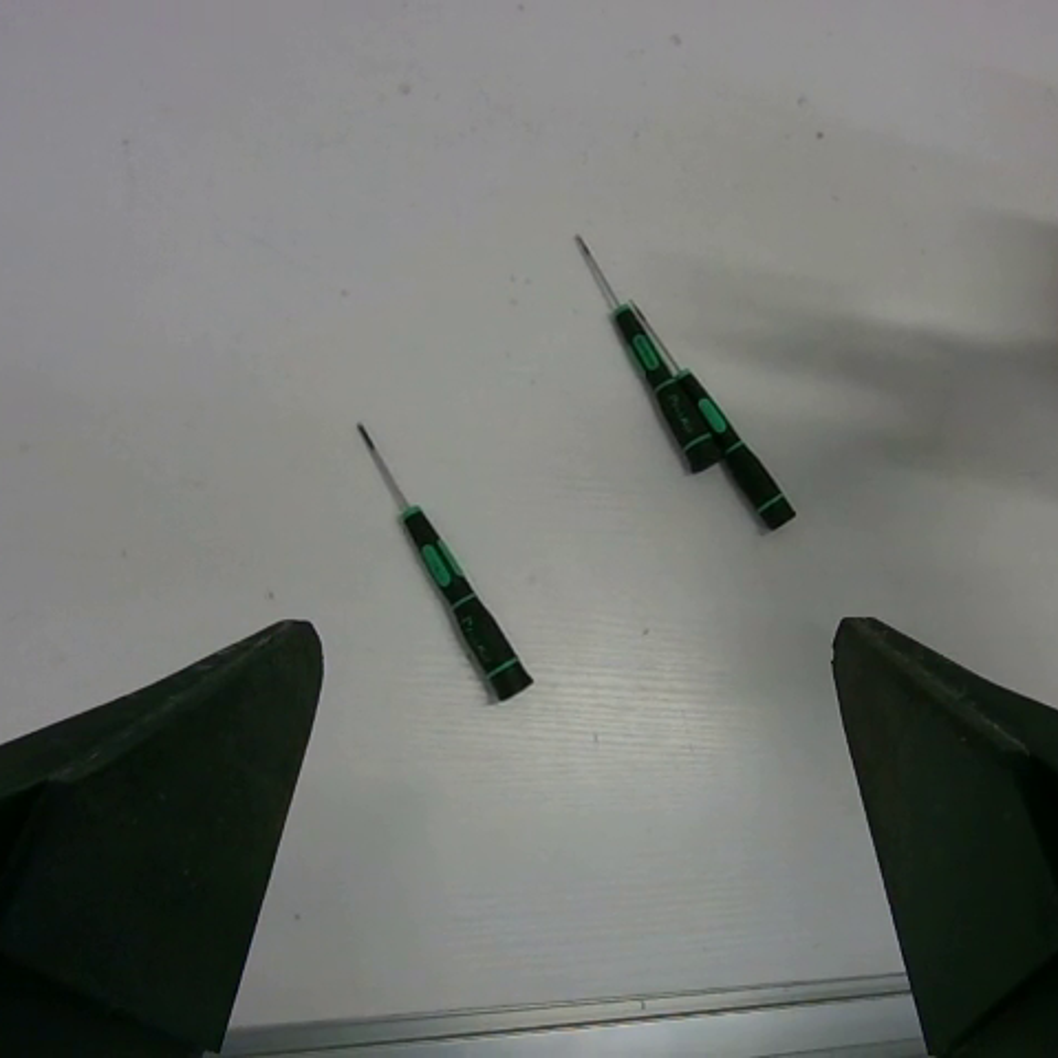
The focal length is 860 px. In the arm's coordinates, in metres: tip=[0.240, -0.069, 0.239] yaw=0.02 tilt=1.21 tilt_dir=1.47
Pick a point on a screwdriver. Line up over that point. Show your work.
Screwdriver: pixel (481, 633)
Spot straight below the gripper: (425, 741)
Gap right in the picture ~ 0.020 m
Gap up in the picture ~ 0.046 m
Picture right, in the arm's axes = (cos(yaw), sin(yaw)) = (cos(0.02), sin(0.02)) = (1.000, 0.020)
Picture up, in the arm's axes = (-sin(yaw), cos(yaw)) = (-0.020, 1.000)
Move = gap right * picture right + gap up * picture up = 0.020 * (1.000, 0.020) + 0.046 * (-0.020, 1.000) = (0.019, 0.046) m
New position = tip + move = (0.240, -0.069) + (0.019, 0.046) = (0.259, -0.023) m
Distance to move = sqrt(0.019**2 + 0.046**2) = 0.050 m
Lined up before the move (within 0.02 m)? 0.050 >= 0.02, so no
